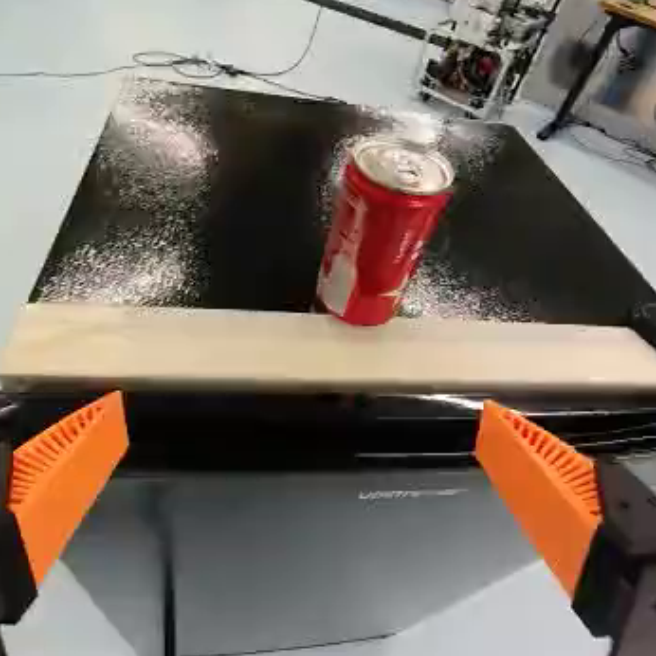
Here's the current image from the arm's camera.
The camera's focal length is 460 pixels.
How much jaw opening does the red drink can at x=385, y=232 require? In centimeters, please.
5.2 cm, roughly.

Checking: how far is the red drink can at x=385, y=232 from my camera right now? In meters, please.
I'd say 0.236 m.

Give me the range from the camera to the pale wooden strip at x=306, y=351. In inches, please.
Roughly 10.7 in from the viewpoint.

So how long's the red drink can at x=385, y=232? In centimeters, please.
It measures roughly 11.0 cm.

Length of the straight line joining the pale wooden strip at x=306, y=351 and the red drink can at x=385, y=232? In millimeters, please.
Roughly 86 mm in a straight line.

